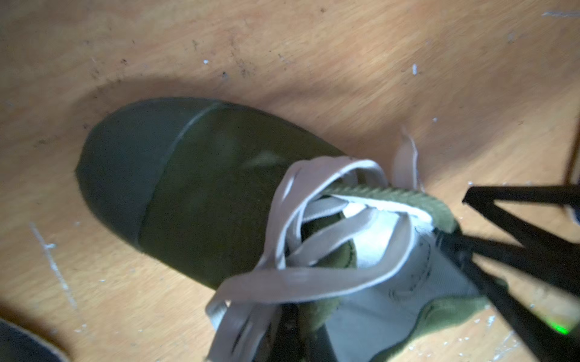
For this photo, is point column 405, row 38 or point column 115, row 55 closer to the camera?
point column 115, row 55
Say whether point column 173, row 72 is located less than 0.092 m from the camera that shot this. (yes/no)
no
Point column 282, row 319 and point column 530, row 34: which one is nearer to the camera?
point column 282, row 319
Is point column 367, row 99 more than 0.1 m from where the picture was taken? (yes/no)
yes
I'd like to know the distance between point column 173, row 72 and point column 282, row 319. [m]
0.146 m
